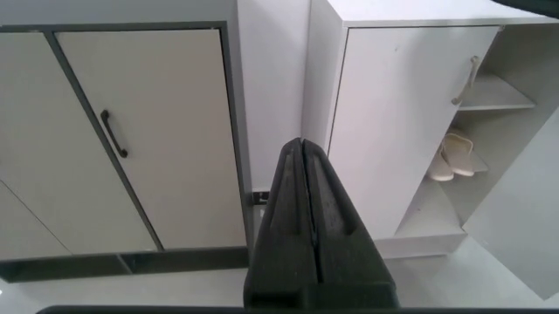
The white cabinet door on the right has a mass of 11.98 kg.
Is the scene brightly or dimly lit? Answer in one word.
Brightly
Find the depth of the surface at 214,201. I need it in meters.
0.701
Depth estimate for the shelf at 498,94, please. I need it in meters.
0.707
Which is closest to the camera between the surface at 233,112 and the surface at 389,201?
surface at 233,112
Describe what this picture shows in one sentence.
A dark gripper points toward pale cabinets, one of which has open shelving with a pair of light-coloured shoes inside.
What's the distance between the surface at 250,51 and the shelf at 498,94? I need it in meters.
0.632
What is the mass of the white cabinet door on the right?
The white cabinet door on the right has a mass of 11.98 kg.
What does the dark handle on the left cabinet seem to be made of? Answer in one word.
Metal
